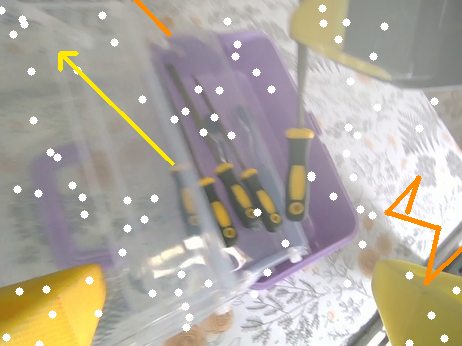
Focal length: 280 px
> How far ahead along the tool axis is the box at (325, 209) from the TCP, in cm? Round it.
21cm.
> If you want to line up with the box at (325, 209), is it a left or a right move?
Right.
